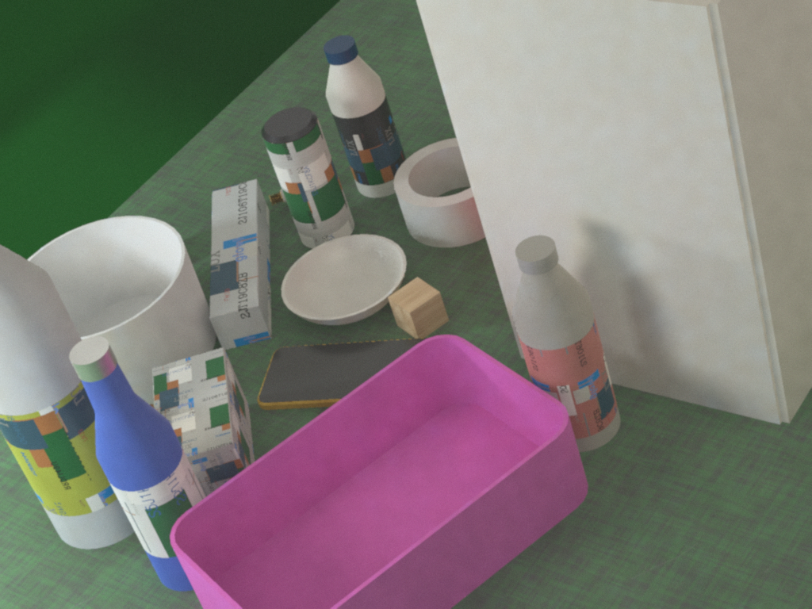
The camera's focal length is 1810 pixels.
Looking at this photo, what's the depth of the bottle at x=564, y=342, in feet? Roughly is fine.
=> 4 feet.
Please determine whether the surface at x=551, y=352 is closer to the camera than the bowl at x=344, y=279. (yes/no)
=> Yes.
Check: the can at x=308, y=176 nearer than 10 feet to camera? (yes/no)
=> Yes.
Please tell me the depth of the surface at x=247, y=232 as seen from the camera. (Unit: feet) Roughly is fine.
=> 6 feet.
